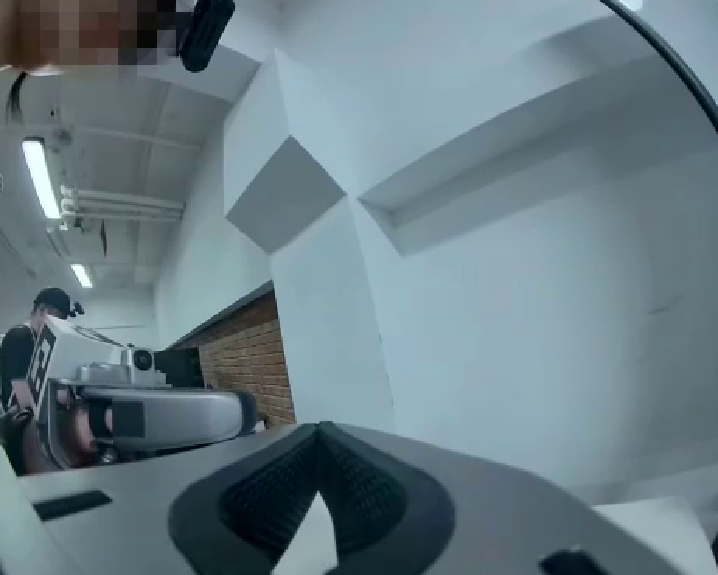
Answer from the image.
In the depth comparison of point 460,383 and point 157,233, the closer one is point 460,383.
Looking through the camera, point 111,221 is about 73 inches away.
The distance of point 157,233 from point 473,348 is about 141 inches.
The real-world distance between point 143,316 and point 417,386 is approximately 198 inches.
